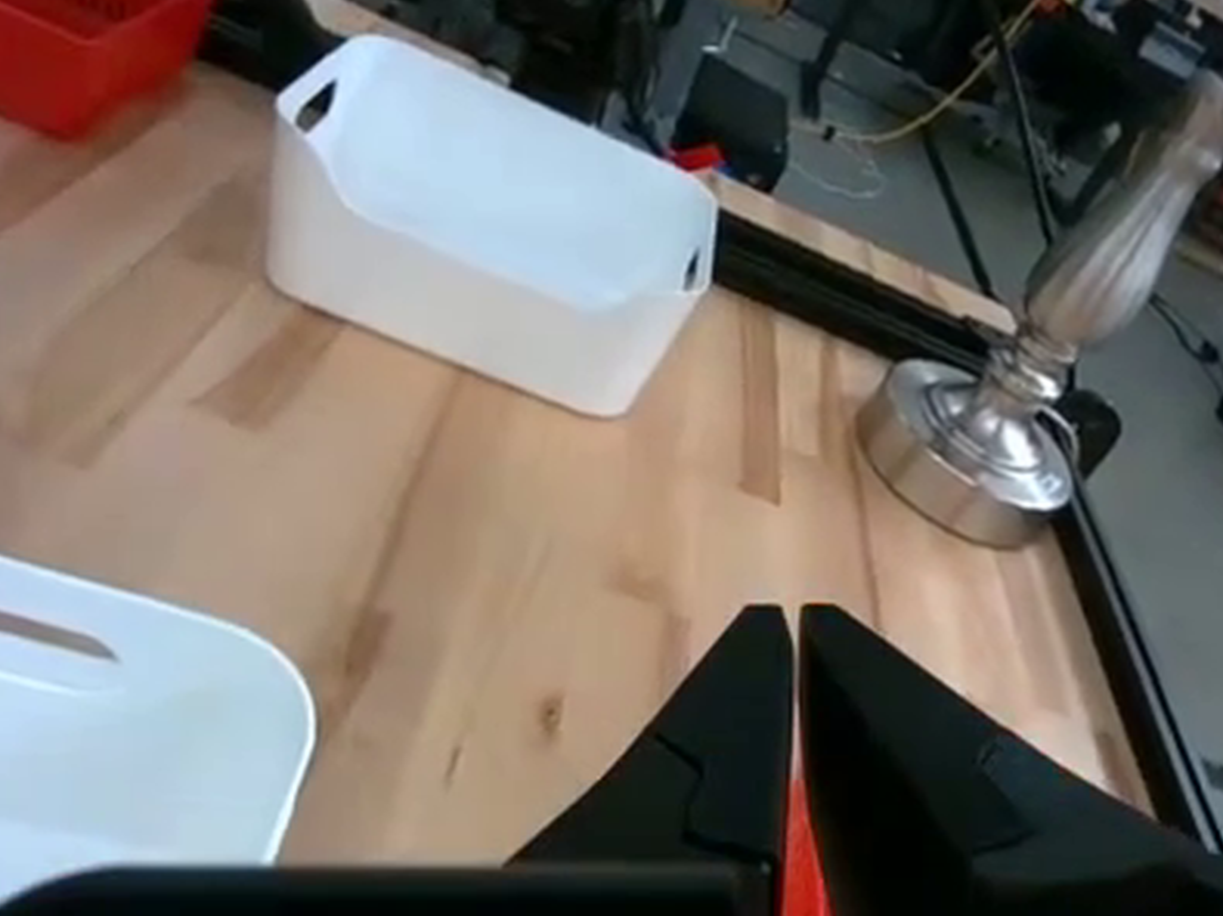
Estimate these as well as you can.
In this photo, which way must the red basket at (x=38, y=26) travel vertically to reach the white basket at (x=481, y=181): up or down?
down
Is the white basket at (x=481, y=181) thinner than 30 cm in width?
Yes
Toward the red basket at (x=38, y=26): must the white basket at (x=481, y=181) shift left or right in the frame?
left
